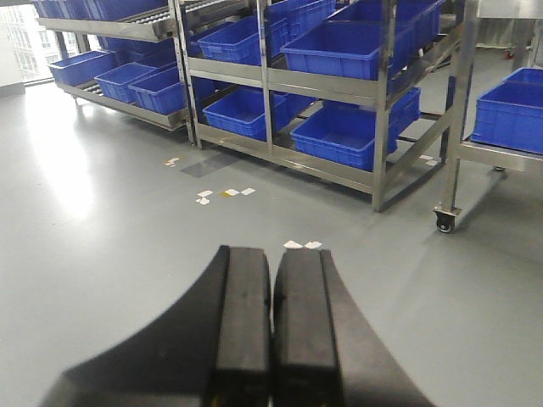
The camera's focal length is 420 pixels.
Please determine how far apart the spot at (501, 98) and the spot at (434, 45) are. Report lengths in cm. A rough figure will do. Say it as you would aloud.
forty-four centimetres
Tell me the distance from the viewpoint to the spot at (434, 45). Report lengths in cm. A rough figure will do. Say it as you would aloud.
one hundred ninety-three centimetres
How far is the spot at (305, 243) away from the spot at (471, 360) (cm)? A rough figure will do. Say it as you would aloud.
seventy-one centimetres
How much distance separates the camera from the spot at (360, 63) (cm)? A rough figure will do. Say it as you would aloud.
one hundred sixty-three centimetres
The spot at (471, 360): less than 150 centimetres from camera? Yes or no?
yes
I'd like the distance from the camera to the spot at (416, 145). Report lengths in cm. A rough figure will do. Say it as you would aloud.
one hundred ninety-one centimetres
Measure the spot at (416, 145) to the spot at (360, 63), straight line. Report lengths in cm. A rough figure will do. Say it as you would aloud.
fifty-two centimetres
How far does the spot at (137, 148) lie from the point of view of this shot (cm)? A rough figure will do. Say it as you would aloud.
two hundred seventy-six centimetres
